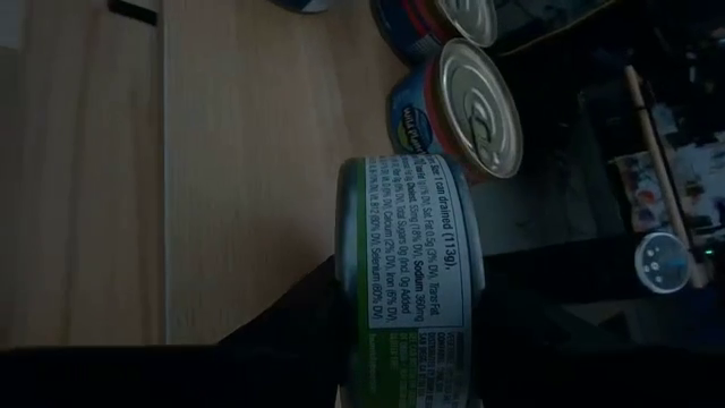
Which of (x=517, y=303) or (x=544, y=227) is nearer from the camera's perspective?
(x=517, y=303)

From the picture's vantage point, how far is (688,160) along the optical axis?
8.070 ft

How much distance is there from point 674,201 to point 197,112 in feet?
8.43

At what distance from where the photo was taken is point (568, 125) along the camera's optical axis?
231.3 cm

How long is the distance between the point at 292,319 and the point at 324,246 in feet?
0.34

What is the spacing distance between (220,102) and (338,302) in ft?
0.35

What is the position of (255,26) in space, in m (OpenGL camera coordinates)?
(-0.050, 0.083, -0.169)

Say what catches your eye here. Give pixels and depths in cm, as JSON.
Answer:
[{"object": "green-labelled tin", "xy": [408, 285], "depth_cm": 7.9}]

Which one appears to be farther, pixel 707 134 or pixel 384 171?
pixel 707 134

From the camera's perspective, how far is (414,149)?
0.681ft

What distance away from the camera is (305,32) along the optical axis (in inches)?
7.48

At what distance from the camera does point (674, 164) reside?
7.377 feet

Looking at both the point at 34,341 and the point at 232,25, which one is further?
the point at 34,341

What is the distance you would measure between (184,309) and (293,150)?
8.1 cm

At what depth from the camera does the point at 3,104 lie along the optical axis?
21.5 cm

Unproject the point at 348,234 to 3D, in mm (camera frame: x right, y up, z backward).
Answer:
(-4, -6, -85)

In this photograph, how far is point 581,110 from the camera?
225.5cm

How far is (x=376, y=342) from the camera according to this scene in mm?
79
